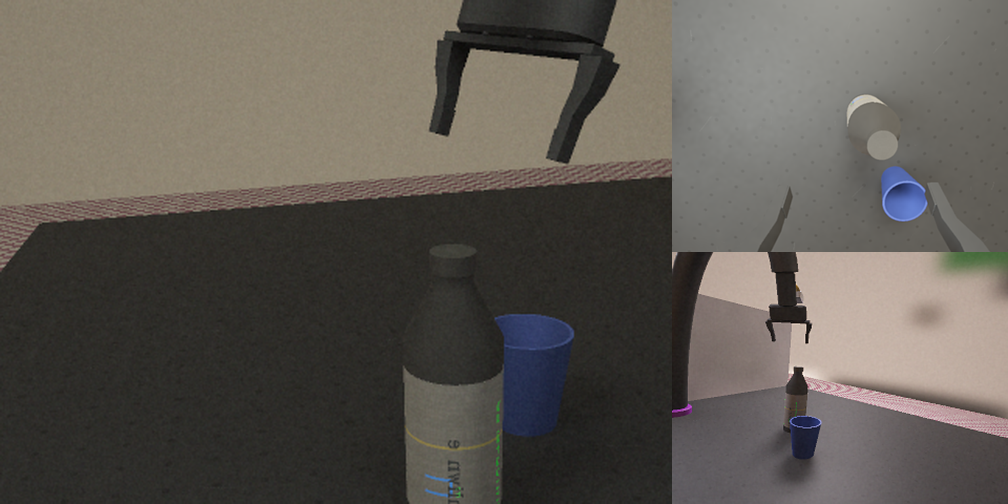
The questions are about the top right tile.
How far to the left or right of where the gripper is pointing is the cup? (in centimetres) right by 9.0 cm
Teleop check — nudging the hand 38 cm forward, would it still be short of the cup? no
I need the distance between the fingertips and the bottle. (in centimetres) roughly 10.7 cm
